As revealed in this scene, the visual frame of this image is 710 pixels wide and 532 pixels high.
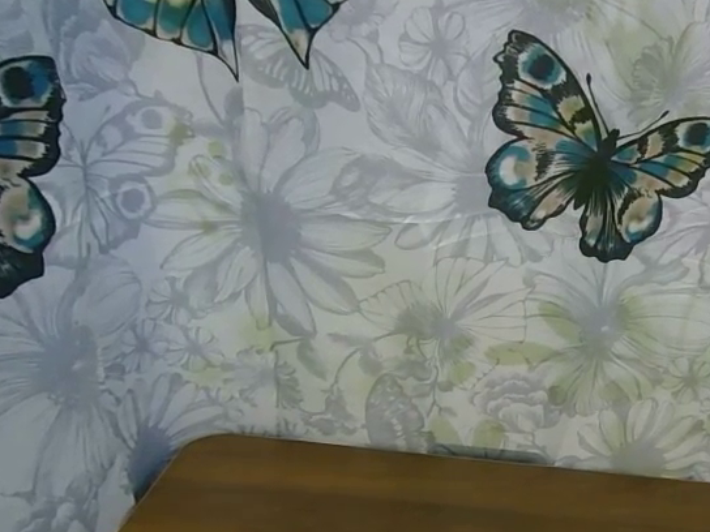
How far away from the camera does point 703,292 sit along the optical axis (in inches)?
21.90

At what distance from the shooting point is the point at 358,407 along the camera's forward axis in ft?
2.310

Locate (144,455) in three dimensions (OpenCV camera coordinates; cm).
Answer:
(-21.9, 22.7, 70.5)

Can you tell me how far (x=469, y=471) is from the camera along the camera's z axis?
2.309 feet

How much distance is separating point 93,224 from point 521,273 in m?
0.381

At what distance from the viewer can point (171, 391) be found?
72.1 centimetres

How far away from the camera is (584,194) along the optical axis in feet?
1.802

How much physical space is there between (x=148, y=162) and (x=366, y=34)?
0.779 feet

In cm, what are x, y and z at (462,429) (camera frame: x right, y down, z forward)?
(12.6, 22.1, 71.4)

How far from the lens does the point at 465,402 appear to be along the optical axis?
27.45 inches

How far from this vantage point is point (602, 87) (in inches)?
19.92

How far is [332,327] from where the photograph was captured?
25.75 inches

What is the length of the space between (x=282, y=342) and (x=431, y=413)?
18.6 centimetres

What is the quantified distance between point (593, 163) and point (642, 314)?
186 mm

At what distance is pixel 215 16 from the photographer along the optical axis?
22.13 inches

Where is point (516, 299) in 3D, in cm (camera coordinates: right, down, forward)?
(16.8, 3.8, 62.5)
